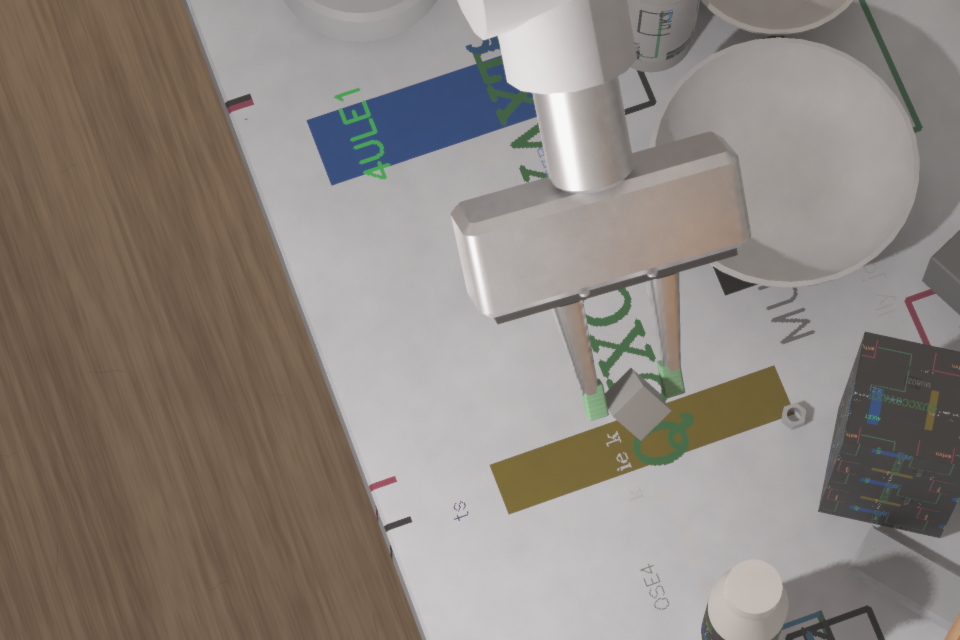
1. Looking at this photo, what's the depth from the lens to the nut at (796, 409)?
1.91 meters from the camera.
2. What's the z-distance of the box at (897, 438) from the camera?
About 1.77 meters.
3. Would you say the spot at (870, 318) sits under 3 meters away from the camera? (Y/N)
Y
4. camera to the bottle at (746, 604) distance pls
1.76 meters or so.
